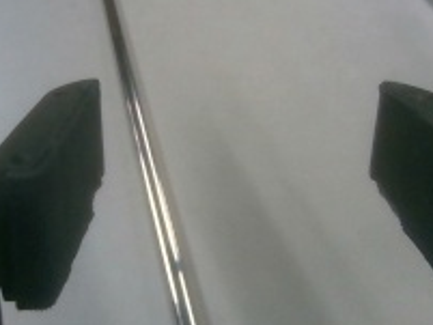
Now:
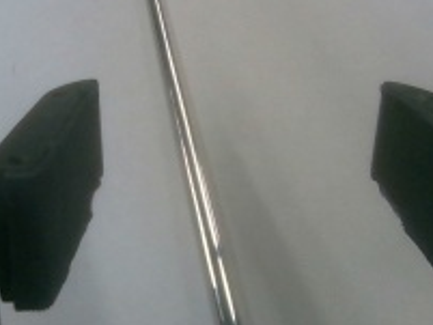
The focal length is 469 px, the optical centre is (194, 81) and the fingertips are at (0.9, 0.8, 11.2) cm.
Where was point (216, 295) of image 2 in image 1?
[176, 308]
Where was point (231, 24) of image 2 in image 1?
[190, 34]
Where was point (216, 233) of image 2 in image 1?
[175, 247]
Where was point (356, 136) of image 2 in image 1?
[316, 140]
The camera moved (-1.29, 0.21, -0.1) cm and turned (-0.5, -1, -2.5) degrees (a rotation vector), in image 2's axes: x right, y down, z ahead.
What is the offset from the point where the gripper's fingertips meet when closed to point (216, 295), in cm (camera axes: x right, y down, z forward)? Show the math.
Same point in image 1: (176, 308)
Lens distortion: small
With the camera's turn undone = (176, 308) rotated by (0.5, 1, 2.5) degrees = (175, 302)
Disparity in x = 175 - 216 = -41 px
Pixels from centre = 175 - 194 = -19 px
Depth = (focal length * move right - pixels from centre * move ahead) / disparity = (469 * (-1.29) - (-19) * (-0.1)) / (-41) = (-605.01 - 1.9) / (-41) = -606.91 / (-41) = 14.8 cm
Right of the camera = (x - centre x) * depth / focal length = (216 - 194) * 14.8 / 469 = 0.7 cm
Down from the camera = (y - centre y) * depth / focal length = (295 - 81) * 14.8 / 469 = 6.8 cm
From the fingertips = (right, down, depth) - fingertips = (0.7, 6.8, 14.8) - (0.9, 0.8, 11.2) = (-0.2, 6.0, 3.6) cm
Between the fingers? no
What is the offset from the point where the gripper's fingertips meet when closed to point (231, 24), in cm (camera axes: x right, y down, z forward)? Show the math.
Same point in image 1: (190, 34)
Lens distortion: small
With the camera's turn undone = (190, 34) rotated by (0.5, 1, 2.5) degrees = (200, 30)
Disparity in x = 200 - 231 = -31 px
Pixels from centre = 200 - 194 = 6 px
Depth = (focal length * move right - pixels from centre * move ahead) / disparity = (469 * (-1.29) - 6 * (-0.1)) / (-31) = (-605.01 - (-0.6)) / (-31) = -604.41 / (-31) = 19.5 cm
Right of the camera = (x - centre x) * depth / focal length = (231 - 194) * 19.5 / 469 = 1.5 cm
Down from the camera = (y - centre y) * depth / focal length = (24 - 81) * 19.5 / 469 = -2.4 cm
From the fingertips = (right, down, depth) - fingertips = (1.5, -2.4, 19.5) - (0.9, 0.8, 11.2) = (0.6, -3.2, 8.3) cm
Between the fingers? no
